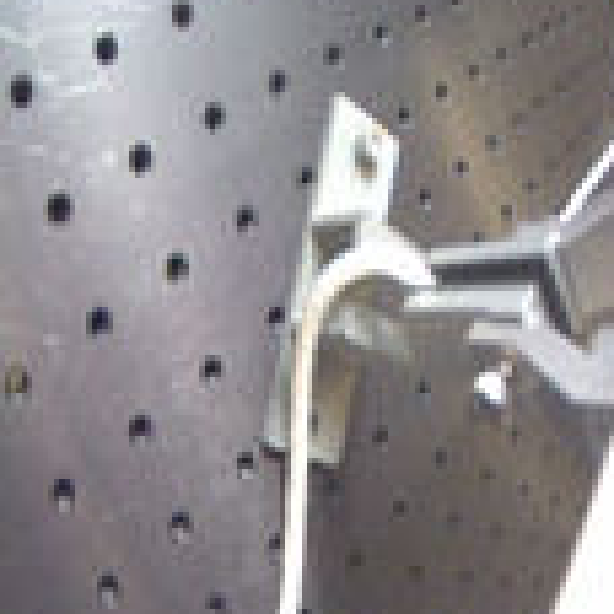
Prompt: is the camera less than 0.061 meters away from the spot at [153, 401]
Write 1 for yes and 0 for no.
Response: 0

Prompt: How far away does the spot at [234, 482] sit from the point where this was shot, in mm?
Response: 164 millimeters

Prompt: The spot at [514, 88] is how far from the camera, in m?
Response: 0.248 meters

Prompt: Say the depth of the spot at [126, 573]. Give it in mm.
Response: 144 millimeters

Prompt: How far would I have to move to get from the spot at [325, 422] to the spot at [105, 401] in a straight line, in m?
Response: 0.071 meters

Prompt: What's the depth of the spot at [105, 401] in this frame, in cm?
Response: 14.1 centimeters

